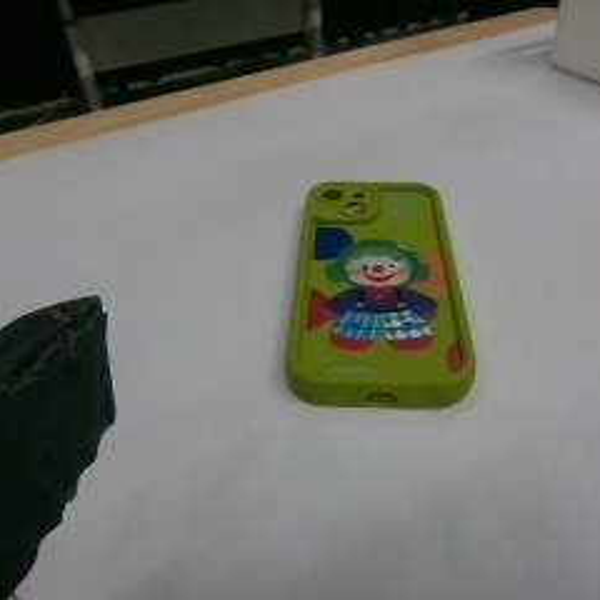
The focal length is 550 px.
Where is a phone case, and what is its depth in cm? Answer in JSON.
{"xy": [381, 353], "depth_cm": 21.9}
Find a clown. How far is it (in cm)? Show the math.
Pixel: (381, 306)
Edge pixels: (336, 295), (426, 295)
Apparent span = 426 - 336 = 90 px
Physical span: about 4.0 cm
Depth = focal length * physical span / apparent span = 550 * 4.0 / 90 = 24.4 cm
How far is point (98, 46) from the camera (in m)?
1.559
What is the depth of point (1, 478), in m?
0.066
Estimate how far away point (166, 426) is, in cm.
20.8
